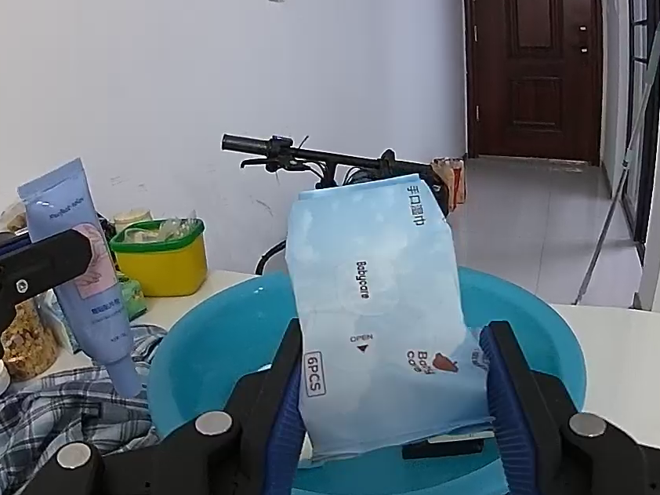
Operator: If someone looks at a mirrored copy of this photo, which side, left or right, should they search for the soft lilac tube?
Robot: right
Operator: If a finger tracing straight across the picture must touch the soft lilac tube before the pale blue wipes pack, does it start from the left or right?
Robot: left
Operator: By the rule that equal-sized things look smaller with distance, which of two equal-sized objects at these positions would seem smallest, the soft lilac tube or the pale blue wipes pack?
Robot: the soft lilac tube
Operator: Using a depth slice that isolates whichever of the pale blue wipes pack and the soft lilac tube is nearer, would the slice exclude the soft lilac tube?
Robot: yes
